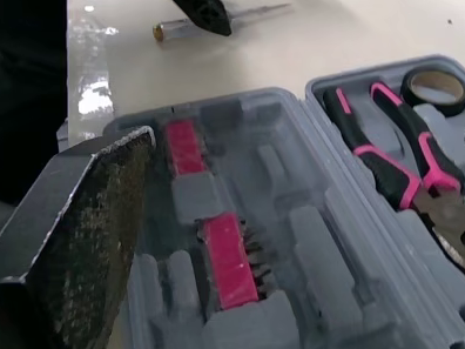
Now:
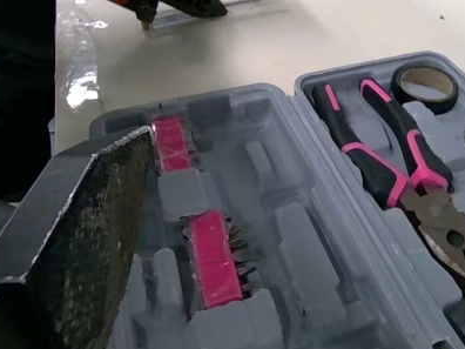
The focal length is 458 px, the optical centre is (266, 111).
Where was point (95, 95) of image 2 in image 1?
[108, 101]
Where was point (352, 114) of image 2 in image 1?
[364, 117]
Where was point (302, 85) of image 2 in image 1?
[313, 89]
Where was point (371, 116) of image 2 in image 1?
[382, 120]
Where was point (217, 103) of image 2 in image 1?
[229, 108]
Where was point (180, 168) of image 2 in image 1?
[193, 171]
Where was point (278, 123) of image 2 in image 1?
[290, 127]
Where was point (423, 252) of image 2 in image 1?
[438, 253]
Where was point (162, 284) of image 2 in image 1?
[178, 287]
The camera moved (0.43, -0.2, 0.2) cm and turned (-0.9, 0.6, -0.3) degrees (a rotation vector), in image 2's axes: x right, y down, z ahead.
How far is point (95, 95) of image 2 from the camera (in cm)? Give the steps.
In image 1: (108, 101)
Lens distortion: small
Corrected for the turn = (108, 101) rotated by (0.9, -0.6, 0.3) degrees = (103, 93)
Disparity in x = 103 - 95 = 8 px, too small to triangulate
Depth: about 32.1 cm
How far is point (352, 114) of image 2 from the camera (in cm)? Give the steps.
In image 1: (364, 117)
Lens distortion: small
Corrected for the turn = (364, 117) rotated by (0.9, -0.6, 0.3) degrees = (359, 110)
Disparity in x = 359 - 352 = 7 px, too small to triangulate
Depth: about 28.4 cm
